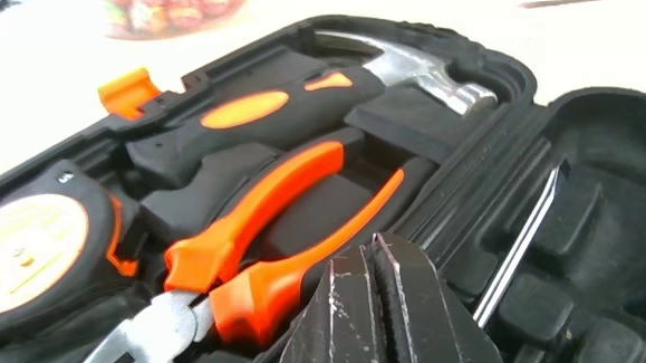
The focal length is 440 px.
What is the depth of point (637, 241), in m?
0.15
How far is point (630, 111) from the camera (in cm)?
16.8
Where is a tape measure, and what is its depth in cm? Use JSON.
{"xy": [47, 245], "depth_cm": 13.3}
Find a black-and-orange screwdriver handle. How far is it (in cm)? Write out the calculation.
Position in the image: (282, 116)
Edge pixels: (137, 167), (379, 81)
Size in pixels = √((379 - 137)² + (167 - 81)²) = 257 px
Actual size ≈ 11.2 cm
Depth = focal length × actual size / size in pixels = 440 × 11.2 / 257 = 19.2 cm
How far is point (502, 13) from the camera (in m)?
0.30
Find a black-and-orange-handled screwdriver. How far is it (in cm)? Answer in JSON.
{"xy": [246, 308], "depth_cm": 11.7}
